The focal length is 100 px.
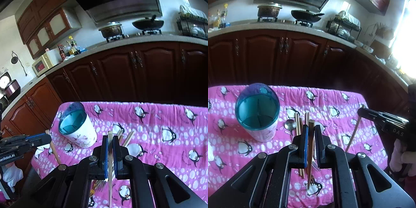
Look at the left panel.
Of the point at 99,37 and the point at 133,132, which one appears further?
the point at 99,37

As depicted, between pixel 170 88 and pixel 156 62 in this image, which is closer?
pixel 156 62

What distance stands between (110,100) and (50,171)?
0.961m

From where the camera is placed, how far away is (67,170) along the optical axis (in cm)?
6.0

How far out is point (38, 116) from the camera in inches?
42.85

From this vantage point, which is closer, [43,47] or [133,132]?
[133,132]

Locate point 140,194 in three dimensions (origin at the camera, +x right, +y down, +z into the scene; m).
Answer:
(0.021, 0.052, 0.036)

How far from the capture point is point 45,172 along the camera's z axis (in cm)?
29.3

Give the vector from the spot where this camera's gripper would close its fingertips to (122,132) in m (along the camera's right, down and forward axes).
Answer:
(0.059, 0.056, 0.221)

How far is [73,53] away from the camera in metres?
1.124

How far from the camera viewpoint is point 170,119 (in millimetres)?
274

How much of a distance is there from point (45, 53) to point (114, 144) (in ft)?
5.327

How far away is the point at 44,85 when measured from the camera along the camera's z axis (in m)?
1.183

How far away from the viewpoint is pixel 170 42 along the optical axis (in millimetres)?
531

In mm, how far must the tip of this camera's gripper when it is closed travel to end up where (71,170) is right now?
70

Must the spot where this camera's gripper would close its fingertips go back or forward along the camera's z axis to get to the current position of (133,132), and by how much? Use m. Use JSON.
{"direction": "forward", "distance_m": 0.200}

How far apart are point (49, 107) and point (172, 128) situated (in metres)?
1.411

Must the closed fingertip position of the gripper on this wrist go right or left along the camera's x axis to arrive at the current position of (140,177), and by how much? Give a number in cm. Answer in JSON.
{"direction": "right", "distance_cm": 1.8}

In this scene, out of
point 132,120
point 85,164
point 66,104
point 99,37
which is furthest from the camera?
point 99,37

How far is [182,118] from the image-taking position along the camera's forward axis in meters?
0.249

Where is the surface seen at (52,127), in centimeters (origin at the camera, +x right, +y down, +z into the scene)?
(-31.5, 13.3, 53.0)

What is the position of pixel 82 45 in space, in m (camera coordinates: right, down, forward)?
(-0.333, -0.926, 1.324)

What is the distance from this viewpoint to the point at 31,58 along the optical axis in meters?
1.365

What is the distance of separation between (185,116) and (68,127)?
0.425 m

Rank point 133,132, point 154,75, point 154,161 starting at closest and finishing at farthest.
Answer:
1. point 154,161
2. point 133,132
3. point 154,75

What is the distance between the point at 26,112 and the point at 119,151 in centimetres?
128.7

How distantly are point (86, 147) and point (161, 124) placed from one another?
11.37 inches
